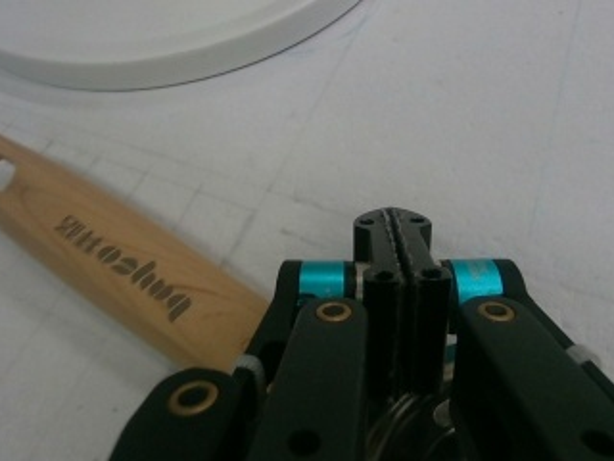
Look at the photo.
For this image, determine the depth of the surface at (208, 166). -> About 13.2 centimeters.
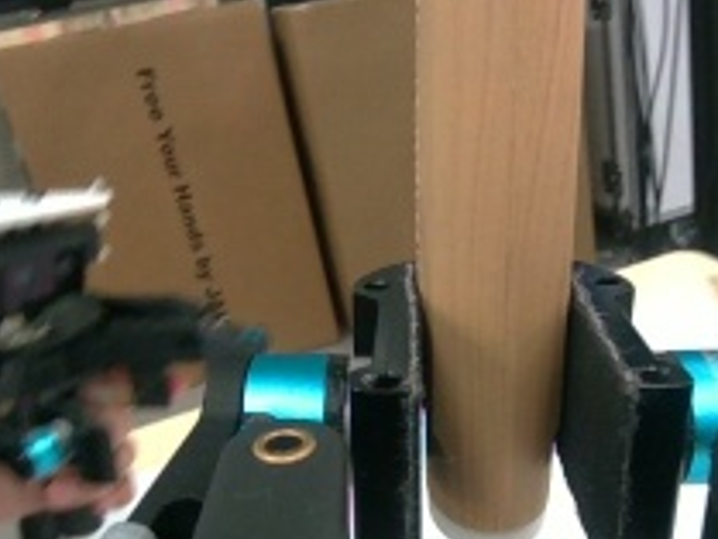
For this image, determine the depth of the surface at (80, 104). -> About 175.6 centimeters.
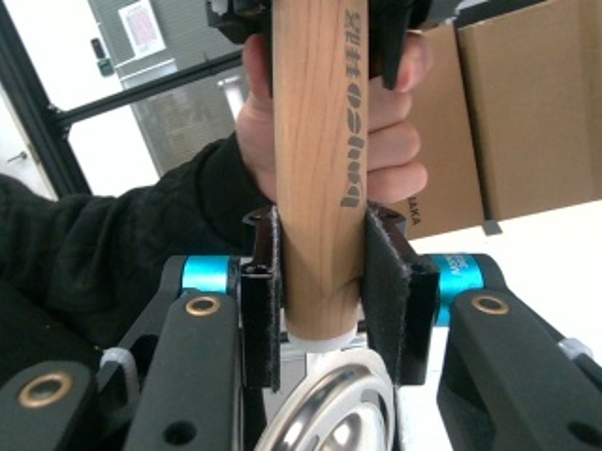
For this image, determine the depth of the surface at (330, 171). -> About 9.8 centimeters.
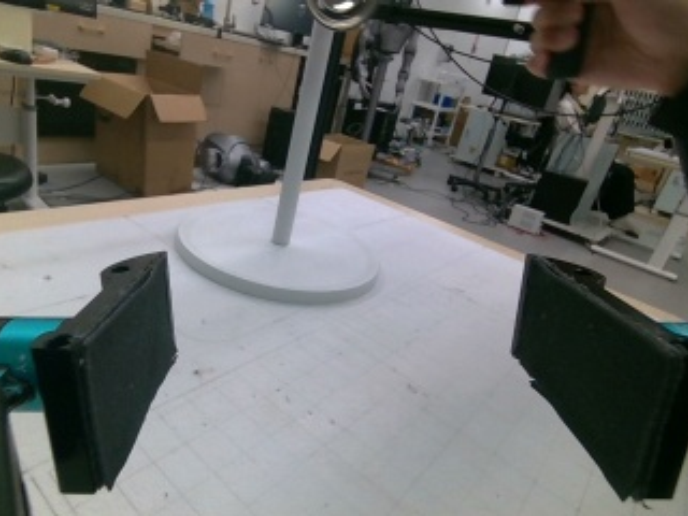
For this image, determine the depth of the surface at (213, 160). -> About 250.2 centimeters.
